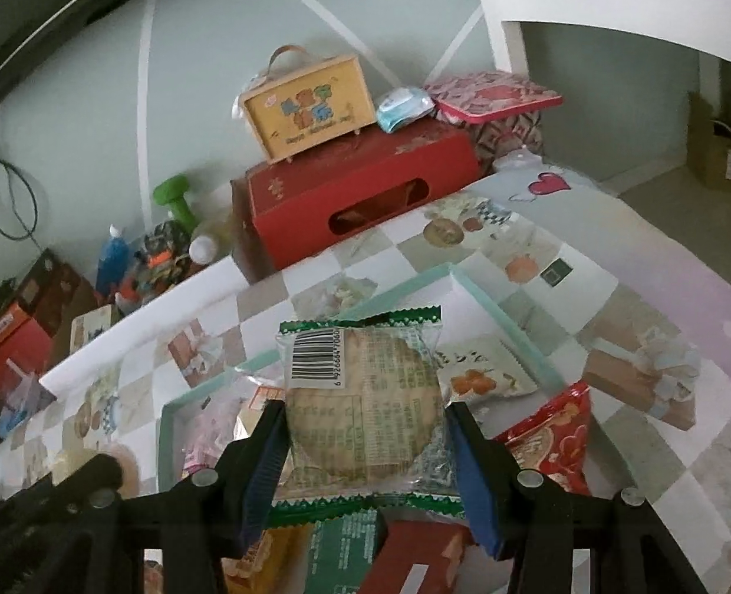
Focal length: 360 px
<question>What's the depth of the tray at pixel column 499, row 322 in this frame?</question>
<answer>0.257 m</answer>
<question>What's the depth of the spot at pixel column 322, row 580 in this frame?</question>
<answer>0.155 m</answer>
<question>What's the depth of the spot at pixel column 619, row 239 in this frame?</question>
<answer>0.290 m</answer>
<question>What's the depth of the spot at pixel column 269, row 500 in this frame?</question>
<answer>0.085 m</answer>
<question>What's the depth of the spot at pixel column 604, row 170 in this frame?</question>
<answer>0.912 m</answer>
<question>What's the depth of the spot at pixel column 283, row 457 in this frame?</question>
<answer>0.104 m</answer>
